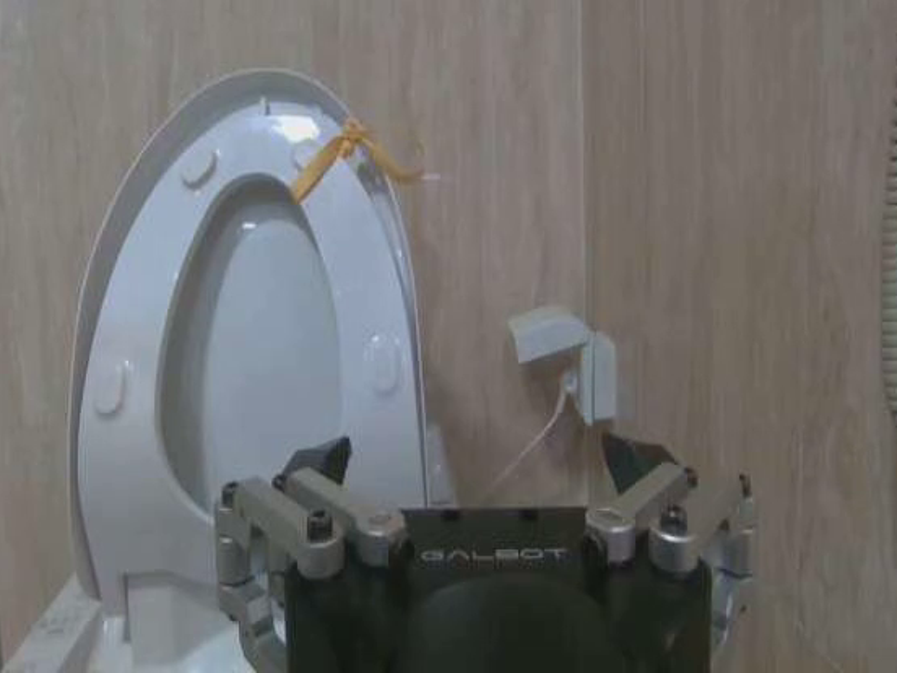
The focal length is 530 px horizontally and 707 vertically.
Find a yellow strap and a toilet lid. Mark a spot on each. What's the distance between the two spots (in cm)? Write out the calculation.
Yellow strap: pixel (353, 137), depth ≈ 60.3 cm
Toilet lid: pixel (246, 338), depth ≈ 62.6 cm
Gap across the image ≈ 21.8 cm
Depth gap = 62.6 - 60.3 = 2.3 cm
Distance = sqrt(gap across the image^2 + depth gap^2) = sqrt(21.8^2 + 2.3^2) = 21.9 cm
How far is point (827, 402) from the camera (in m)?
0.384
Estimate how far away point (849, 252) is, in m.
0.363
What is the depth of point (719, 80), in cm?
51.4
